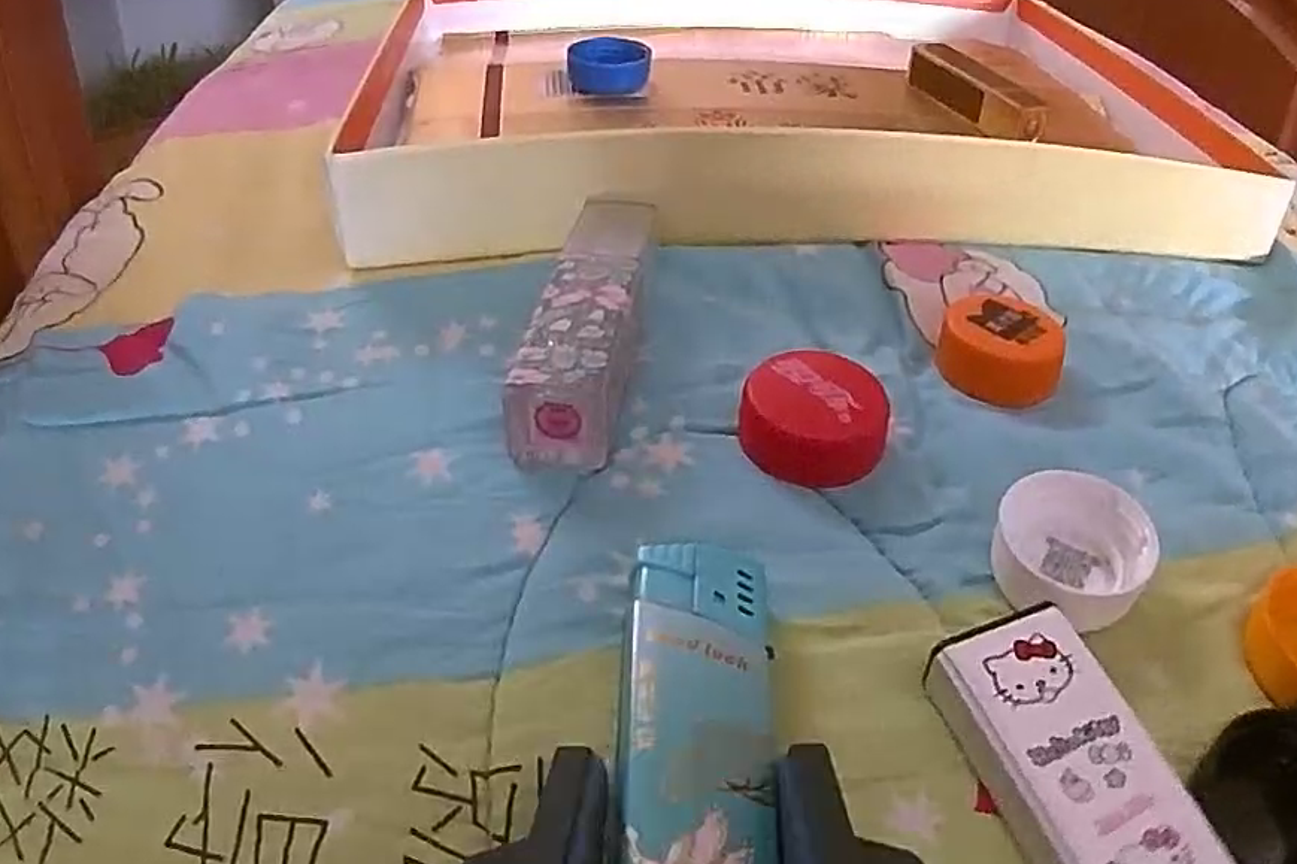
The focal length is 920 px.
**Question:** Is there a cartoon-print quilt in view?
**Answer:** Yes.

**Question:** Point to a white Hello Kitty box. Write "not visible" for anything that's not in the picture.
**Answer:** (1117, 824)

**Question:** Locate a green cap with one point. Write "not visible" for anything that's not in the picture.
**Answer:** not visible

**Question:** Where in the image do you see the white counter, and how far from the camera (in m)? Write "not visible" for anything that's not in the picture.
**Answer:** not visible

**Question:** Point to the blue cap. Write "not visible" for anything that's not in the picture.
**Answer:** (609, 66)

